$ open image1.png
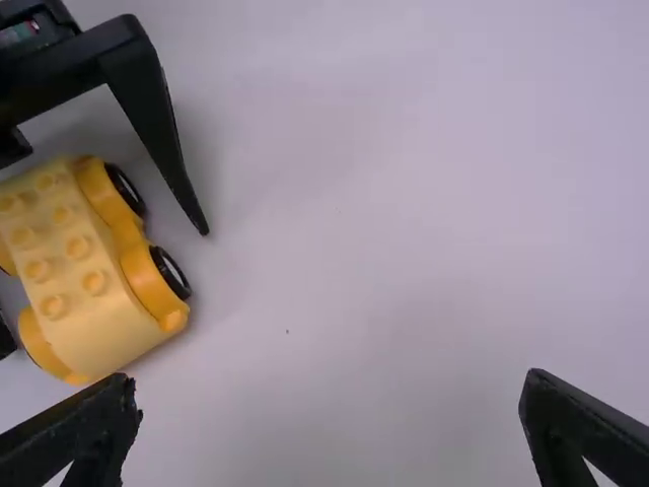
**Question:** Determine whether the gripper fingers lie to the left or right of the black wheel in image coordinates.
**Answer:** Right.

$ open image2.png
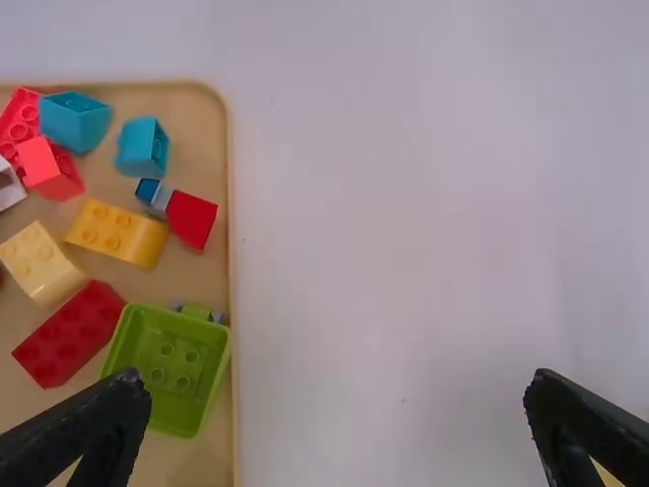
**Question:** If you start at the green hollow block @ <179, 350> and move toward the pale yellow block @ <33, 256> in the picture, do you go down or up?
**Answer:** Up.

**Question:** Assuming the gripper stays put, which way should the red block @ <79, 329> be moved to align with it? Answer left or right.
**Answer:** Right.

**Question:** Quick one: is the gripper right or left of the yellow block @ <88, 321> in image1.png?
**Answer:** Right.

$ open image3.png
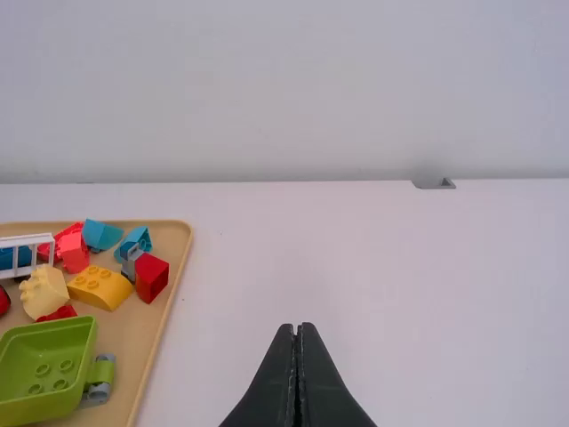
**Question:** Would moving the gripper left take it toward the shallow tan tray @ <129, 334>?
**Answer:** Yes.

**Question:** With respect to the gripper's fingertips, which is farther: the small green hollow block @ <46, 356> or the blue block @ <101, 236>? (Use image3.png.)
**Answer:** The blue block.

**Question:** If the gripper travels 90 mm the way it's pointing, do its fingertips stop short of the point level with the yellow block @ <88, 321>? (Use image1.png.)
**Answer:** No.

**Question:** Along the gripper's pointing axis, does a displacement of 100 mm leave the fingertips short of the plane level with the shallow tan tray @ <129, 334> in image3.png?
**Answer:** Yes.

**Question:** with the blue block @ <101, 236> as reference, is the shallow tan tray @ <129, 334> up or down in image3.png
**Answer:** Down.

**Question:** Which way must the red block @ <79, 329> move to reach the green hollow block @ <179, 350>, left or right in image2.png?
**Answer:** Right.

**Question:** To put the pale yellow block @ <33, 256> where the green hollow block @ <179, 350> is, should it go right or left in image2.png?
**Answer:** Right.

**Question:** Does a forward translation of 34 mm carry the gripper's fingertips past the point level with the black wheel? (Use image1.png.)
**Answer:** No.

